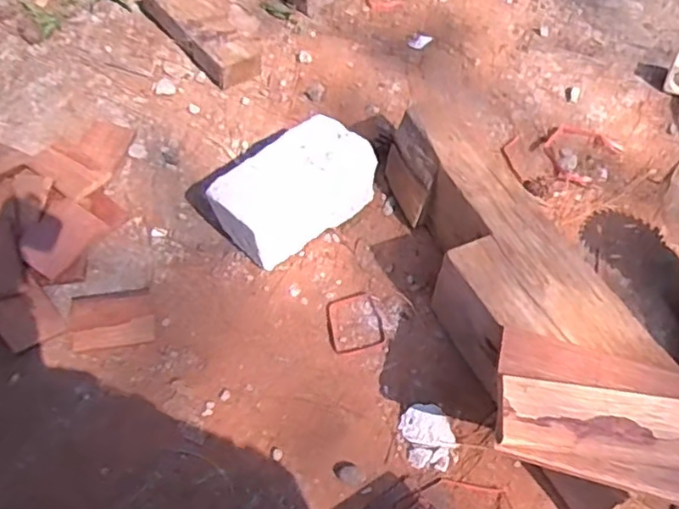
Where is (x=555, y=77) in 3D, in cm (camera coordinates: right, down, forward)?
(36.5, -29.4, 104.6)

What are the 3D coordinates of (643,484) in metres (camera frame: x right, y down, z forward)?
(0.272, 0.206, 0.531)

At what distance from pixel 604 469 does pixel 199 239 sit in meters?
0.591

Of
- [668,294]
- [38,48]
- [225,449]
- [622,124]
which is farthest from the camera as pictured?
[38,48]

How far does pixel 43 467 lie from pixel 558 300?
604 mm

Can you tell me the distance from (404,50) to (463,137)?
1.157 ft

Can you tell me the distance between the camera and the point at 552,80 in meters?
1.040

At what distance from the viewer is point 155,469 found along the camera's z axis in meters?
0.701

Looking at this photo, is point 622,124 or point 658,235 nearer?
point 658,235

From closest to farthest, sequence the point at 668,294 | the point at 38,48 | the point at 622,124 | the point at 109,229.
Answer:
the point at 668,294
the point at 109,229
the point at 622,124
the point at 38,48

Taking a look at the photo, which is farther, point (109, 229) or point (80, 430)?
point (109, 229)

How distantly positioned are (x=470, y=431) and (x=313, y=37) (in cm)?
74.8

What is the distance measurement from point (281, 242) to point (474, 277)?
10.53 inches

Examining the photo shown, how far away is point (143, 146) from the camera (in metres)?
0.984

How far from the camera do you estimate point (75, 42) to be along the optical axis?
1.148 metres

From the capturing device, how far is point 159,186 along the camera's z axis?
0.933 m

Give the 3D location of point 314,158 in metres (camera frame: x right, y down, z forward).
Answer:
(-0.028, -0.119, 0.807)

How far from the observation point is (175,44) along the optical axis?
112.0cm

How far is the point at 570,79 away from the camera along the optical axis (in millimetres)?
1042

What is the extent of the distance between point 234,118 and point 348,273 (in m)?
0.351

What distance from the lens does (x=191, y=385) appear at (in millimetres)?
749

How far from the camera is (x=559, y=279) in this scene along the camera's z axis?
26.59 inches

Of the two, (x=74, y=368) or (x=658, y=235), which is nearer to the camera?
(x=74, y=368)
